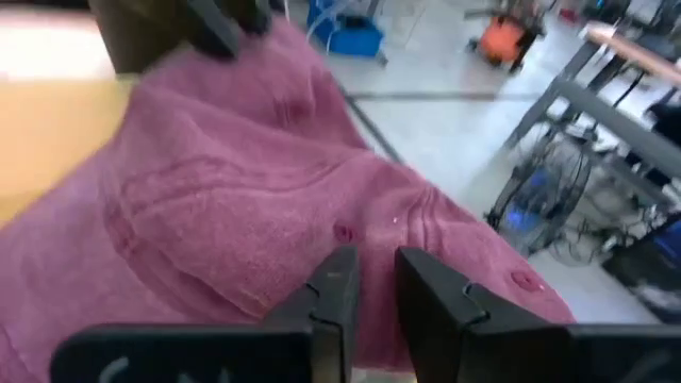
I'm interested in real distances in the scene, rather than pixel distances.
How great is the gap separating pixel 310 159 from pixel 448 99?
8.998 ft

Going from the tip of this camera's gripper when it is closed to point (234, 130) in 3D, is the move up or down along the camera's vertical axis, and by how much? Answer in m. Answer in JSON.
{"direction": "up", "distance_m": 0.042}

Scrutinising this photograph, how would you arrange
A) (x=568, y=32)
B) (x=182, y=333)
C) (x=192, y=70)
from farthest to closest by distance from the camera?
1. (x=568, y=32)
2. (x=192, y=70)
3. (x=182, y=333)

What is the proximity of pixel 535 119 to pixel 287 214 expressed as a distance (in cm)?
262.9

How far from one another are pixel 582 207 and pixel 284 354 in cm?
249.0

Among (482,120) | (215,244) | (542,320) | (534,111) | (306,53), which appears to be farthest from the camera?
(482,120)

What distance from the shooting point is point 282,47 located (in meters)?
0.152

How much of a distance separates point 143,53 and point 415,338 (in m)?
0.289

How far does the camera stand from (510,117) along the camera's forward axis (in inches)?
109.83

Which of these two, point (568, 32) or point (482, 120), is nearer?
point (482, 120)

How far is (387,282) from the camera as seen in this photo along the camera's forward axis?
0.097 meters

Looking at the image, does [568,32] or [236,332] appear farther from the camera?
[568,32]

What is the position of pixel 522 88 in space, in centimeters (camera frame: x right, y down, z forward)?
(176.5, -103.8, 335.8)

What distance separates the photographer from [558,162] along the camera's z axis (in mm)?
1414

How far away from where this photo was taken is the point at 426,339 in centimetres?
7.7

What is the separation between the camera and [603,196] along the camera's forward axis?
205.2cm

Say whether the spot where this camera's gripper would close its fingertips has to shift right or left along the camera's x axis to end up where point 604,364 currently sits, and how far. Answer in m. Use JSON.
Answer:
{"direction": "right", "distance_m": 0.017}

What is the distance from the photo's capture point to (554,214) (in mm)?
1394

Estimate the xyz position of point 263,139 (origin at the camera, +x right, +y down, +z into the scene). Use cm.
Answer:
(-3.0, -2.0, 12.9)

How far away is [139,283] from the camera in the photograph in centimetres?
10.5

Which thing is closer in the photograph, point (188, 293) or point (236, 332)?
point (236, 332)

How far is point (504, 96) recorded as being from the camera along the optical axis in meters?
3.072

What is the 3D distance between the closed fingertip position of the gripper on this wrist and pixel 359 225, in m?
0.010

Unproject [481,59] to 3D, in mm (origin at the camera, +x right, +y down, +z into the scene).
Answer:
(1457, -1427, 3607)

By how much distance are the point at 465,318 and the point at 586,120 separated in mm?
2847

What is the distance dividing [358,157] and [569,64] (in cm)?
238.3

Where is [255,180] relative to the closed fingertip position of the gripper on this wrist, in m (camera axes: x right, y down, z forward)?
(-0.040, -0.023, 0.007)
